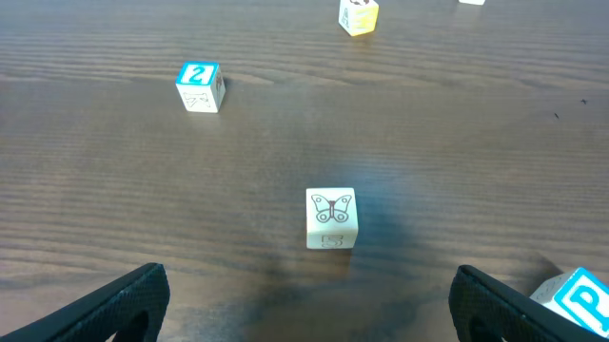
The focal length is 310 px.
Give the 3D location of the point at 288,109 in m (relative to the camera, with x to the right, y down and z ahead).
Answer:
(-0.016, -0.055, 0.276)

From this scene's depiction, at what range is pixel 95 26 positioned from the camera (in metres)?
0.352

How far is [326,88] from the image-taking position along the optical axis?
0.956 feet

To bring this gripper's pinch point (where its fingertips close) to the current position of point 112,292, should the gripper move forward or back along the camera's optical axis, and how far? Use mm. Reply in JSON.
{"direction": "back", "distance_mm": 23}

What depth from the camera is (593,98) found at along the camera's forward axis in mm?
284

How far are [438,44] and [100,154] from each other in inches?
13.49

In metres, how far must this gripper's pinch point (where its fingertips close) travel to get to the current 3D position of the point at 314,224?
0.084

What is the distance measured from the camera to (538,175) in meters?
0.236

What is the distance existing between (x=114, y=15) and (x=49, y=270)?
309 mm

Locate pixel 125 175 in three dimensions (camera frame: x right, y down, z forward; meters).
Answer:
(-0.140, 0.003, 0.237)

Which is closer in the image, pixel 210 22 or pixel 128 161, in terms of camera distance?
pixel 128 161

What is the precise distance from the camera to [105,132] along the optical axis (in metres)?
0.261

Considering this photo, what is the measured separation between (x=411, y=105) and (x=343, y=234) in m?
0.156

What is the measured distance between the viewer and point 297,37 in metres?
0.338

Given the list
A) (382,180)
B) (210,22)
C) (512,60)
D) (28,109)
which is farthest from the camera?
(210,22)

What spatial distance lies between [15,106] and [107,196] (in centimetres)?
15.0

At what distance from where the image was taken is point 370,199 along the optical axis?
0.225m

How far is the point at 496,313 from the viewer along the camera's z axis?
73 mm

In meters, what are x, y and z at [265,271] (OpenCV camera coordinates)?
(-0.027, 0.063, 0.196)

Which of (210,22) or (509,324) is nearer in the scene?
(509,324)

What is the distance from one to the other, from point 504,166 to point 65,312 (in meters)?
0.274

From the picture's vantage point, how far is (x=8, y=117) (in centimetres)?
27.2

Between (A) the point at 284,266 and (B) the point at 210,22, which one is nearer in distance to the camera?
(A) the point at 284,266

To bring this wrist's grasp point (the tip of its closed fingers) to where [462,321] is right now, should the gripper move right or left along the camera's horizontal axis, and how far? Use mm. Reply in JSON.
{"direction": "right", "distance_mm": 46}

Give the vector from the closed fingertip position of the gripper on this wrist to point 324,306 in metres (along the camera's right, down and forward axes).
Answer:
(0.011, 0.047, 0.089)

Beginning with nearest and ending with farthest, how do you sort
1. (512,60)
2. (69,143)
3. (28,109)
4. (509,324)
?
(509,324), (69,143), (28,109), (512,60)

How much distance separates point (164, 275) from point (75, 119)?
0.250 m
